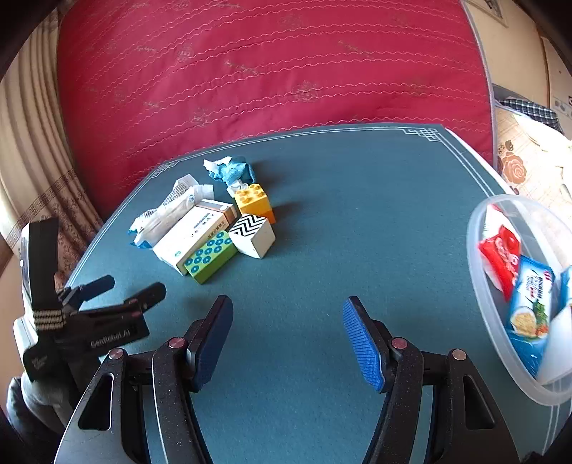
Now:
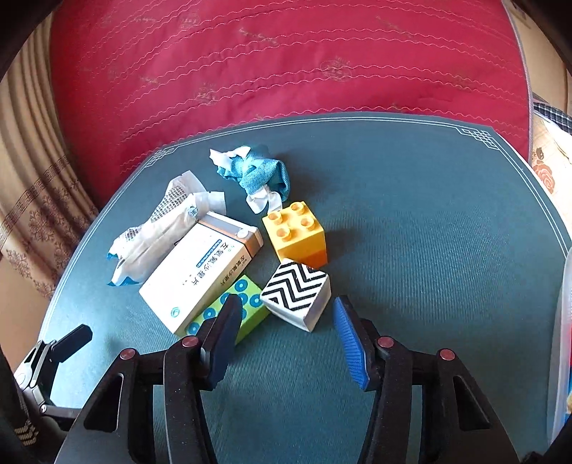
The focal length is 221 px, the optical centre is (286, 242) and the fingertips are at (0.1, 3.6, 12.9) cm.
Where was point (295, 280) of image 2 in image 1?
[248, 222]
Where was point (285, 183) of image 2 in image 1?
[252, 178]
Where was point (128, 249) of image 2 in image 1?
[147, 221]
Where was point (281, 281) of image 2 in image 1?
[241, 224]
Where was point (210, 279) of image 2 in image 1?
[201, 233]
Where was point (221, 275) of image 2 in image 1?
[208, 231]
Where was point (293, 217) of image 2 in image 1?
[250, 192]
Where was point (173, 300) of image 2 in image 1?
[177, 247]
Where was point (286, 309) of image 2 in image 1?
[242, 236]
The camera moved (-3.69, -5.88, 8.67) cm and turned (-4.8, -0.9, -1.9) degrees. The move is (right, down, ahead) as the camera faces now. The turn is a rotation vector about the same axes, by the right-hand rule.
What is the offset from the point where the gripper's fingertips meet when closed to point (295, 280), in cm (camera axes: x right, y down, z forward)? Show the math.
Same point in image 1: (248, 222)
Lens distortion: small
Corrected for the turn = (248, 222) rotated by (4.8, 0.9, 1.9) degrees = (252, 202)
Disparity in y = 202 - 280 = -78 px
Pixels from centre = 202 - 242 = -40 px
Depth = (focal length × move down - pixels from centre × move ahead) / disparity = (221 × (-5.88) - (-40) × 8.67) / (-78) = (-1299.48 - (-346.8)) / (-78) = -952.68 / (-78) = 12.2 cm
Right of the camera = (x - centre x) × depth / focal length = (295 - 286) × 12.2 / 221 = 0.5 cm
Down from the camera = (y - centre y) × depth / focal length = (280 - 242) × 12.2 / 221 = 2.1 cm
From the fingertips = (right, down, depth) - fingertips = (0.5, 2.1, 12.2) - (0.1, 3.6, 12.9) = (0.4, -1.5, -0.7) cm
Between the fingers? maybe
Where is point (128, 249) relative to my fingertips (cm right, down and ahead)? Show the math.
Same point in image 1: (147, 221)
Lens distortion: too large to triangulate
Depth ≈ 15.8 cm
Right of the camera ≈ -13.9 cm
Down from the camera ≈ 0.6 cm
From the fingertips = (right, down, depth) - fingertips = (-13.9, 0.6, 15.8) - (0.1, 3.6, 12.9) = (-14.0, -3.0, 2.9) cm
Between the fingers? no
